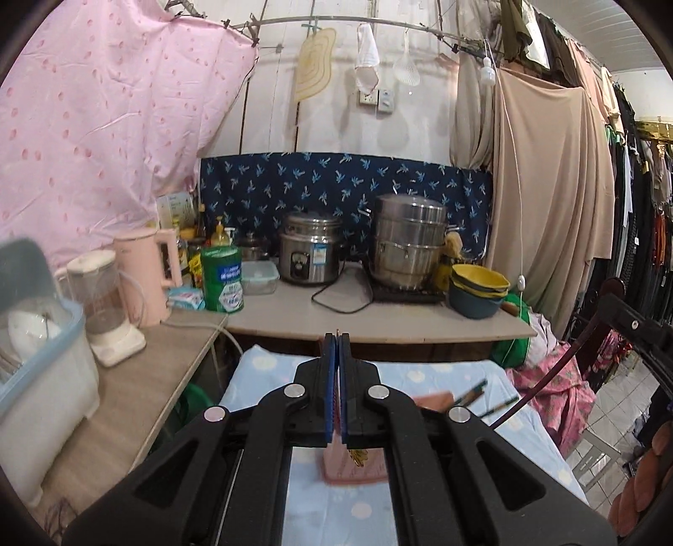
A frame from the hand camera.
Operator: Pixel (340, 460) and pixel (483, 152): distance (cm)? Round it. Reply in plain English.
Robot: Measured point to point, pixel (340, 460) and pixel (483, 152) are 135 centimeters apart.
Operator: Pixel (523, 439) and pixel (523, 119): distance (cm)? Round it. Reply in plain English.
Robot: Measured point to point, pixel (523, 439) and pixel (523, 119) are 131 centimeters apart.
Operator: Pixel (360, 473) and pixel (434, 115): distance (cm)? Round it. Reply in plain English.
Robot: Measured point to point, pixel (360, 473) and pixel (434, 115) are 147 centimeters apart.
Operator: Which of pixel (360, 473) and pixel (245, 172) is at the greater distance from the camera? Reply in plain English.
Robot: Measured from the camera, the farther of pixel (360, 473) and pixel (245, 172) is pixel (245, 172).
